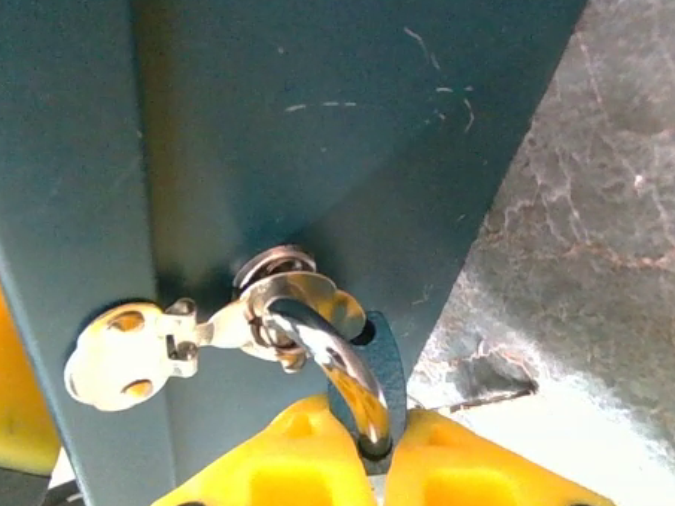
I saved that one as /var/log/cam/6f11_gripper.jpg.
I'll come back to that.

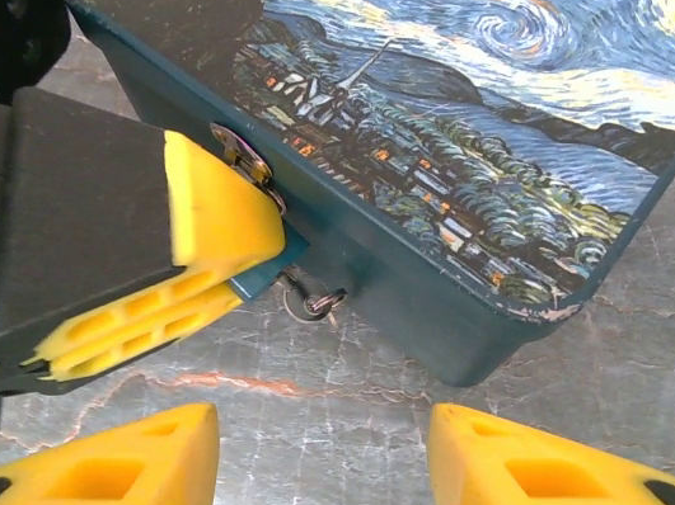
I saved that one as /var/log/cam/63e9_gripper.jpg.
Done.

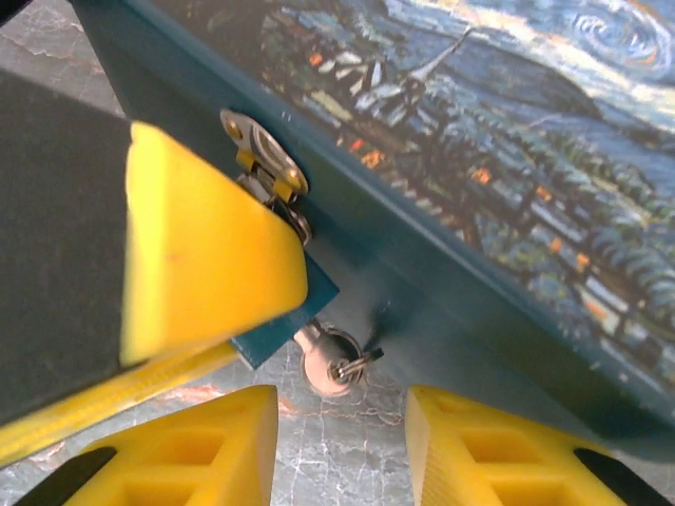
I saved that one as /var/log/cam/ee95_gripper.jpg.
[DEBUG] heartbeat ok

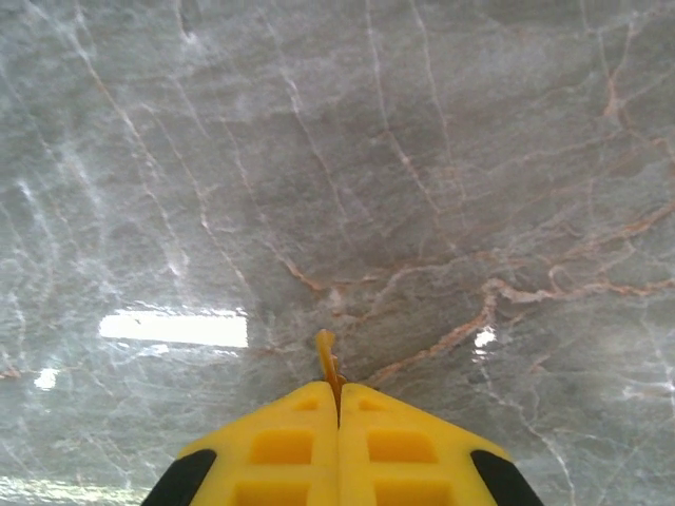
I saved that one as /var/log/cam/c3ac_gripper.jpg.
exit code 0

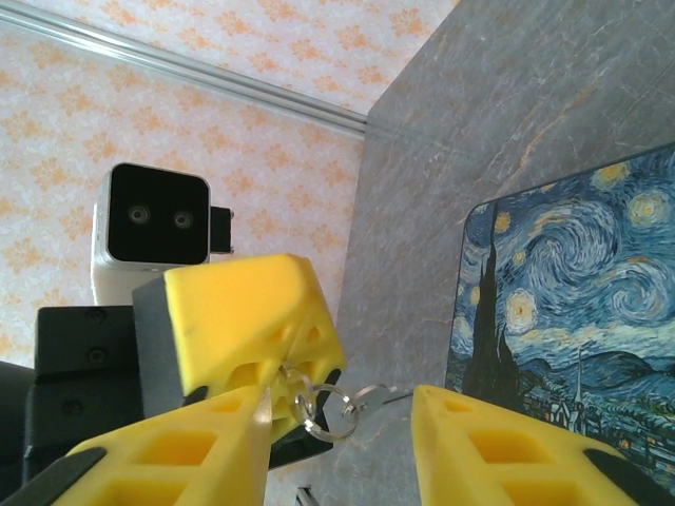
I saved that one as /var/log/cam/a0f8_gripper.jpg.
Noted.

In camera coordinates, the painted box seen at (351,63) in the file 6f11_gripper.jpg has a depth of 7.0 centimetres.
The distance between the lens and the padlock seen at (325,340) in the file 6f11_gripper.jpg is 8.2 centimetres.
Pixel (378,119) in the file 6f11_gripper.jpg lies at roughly 7.9 centimetres from the camera.
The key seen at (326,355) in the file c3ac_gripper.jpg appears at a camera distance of 9.3 centimetres.
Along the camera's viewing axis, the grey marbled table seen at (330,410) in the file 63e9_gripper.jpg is 19.6 centimetres out.
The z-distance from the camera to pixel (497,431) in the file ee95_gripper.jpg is 7.1 centimetres.
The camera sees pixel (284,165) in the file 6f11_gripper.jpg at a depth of 7.7 centimetres.
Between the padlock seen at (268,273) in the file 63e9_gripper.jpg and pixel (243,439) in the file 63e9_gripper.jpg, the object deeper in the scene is pixel (243,439) in the file 63e9_gripper.jpg.
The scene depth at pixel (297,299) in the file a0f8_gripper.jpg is 10.2 centimetres.
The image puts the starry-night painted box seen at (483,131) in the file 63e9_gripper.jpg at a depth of 12.3 centimetres.
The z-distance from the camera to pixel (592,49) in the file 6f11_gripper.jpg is 7.5 centimetres.
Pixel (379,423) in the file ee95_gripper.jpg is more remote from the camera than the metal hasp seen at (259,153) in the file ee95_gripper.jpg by 7.5 centimetres.
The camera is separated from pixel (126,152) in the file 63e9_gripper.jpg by 11.0 centimetres.
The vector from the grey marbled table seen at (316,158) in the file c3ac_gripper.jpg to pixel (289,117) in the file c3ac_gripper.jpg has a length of 1.0 centimetres.
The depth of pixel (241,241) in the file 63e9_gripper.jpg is 12.2 centimetres.
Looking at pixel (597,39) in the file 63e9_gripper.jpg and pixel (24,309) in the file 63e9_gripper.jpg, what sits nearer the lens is pixel (24,309) in the file 63e9_gripper.jpg.
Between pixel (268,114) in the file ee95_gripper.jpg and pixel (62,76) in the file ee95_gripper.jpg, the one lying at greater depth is pixel (62,76) in the file ee95_gripper.jpg.
